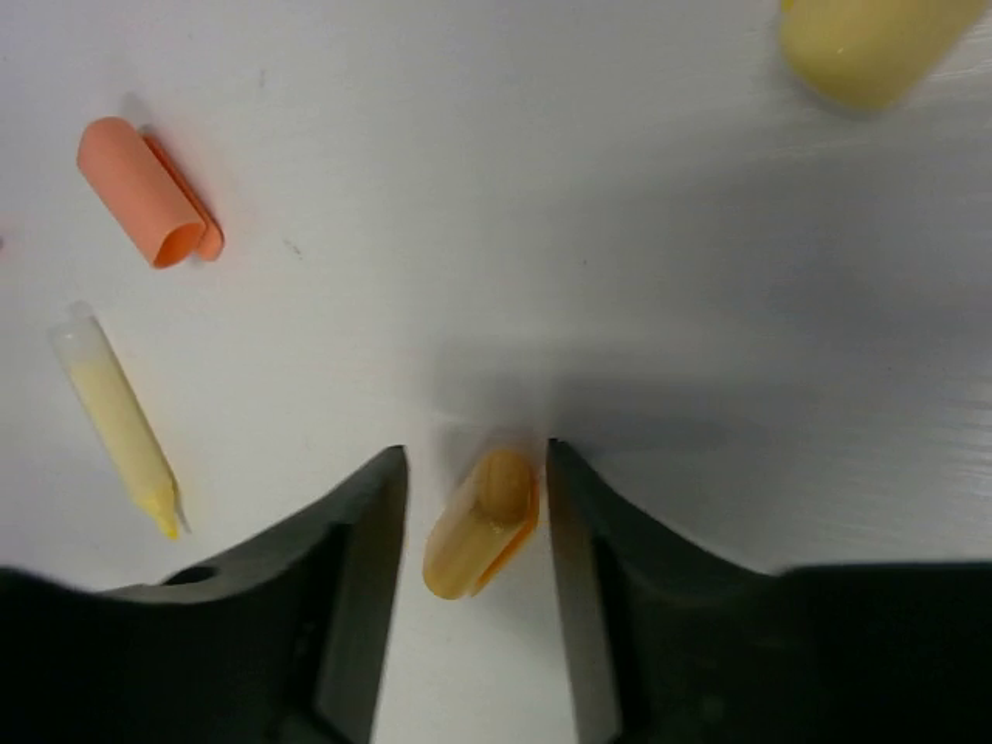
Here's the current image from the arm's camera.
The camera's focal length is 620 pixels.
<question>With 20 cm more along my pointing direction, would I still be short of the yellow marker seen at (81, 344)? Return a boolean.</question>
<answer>False</answer>
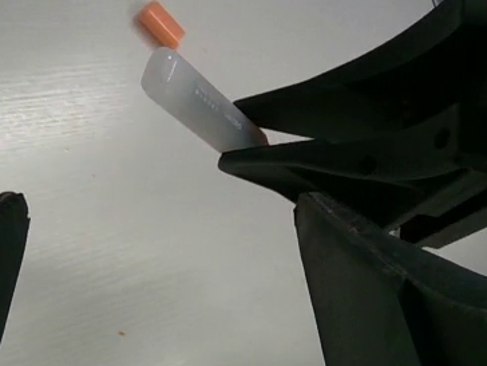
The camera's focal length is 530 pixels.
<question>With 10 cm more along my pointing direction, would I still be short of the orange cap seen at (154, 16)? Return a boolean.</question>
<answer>True</answer>
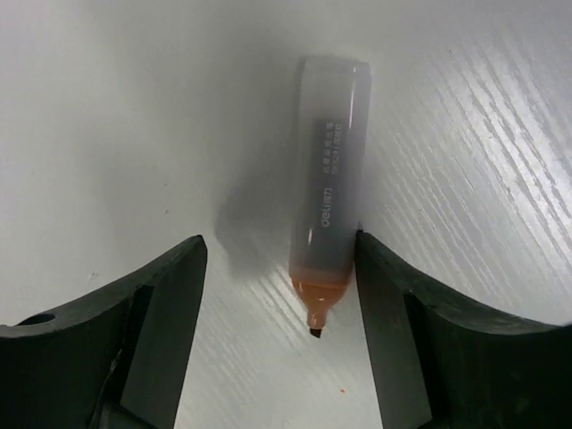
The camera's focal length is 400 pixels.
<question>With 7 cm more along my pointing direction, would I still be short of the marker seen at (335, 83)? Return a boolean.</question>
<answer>False</answer>
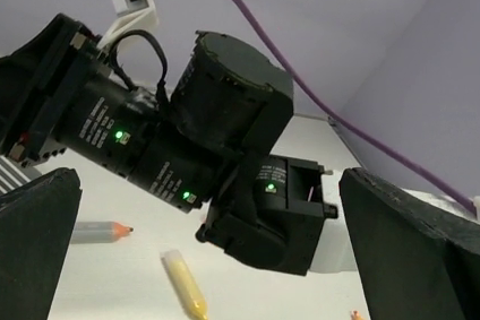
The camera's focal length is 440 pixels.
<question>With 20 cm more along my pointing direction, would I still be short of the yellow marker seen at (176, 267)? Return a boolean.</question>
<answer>False</answer>
